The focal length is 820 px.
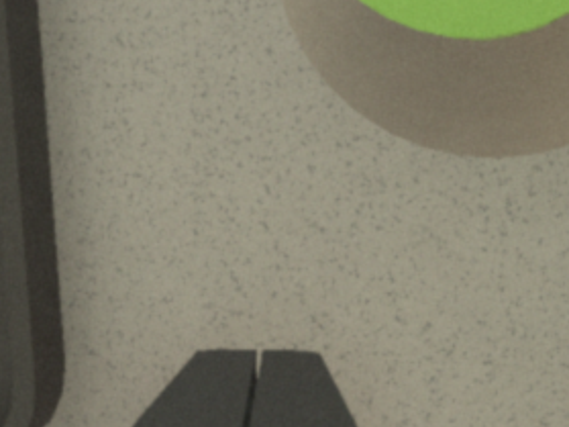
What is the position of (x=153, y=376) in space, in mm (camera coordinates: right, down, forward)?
(-39, 49, 259)

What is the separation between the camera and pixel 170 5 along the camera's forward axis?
0.772 feet

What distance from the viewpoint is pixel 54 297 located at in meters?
0.259

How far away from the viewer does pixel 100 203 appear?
253 millimetres

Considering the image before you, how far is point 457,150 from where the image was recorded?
4.37 inches

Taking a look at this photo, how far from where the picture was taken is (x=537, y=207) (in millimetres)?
218

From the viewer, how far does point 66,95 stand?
0.250m

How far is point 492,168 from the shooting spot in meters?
0.219

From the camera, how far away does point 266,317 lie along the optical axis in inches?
9.67

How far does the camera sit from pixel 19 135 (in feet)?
0.786
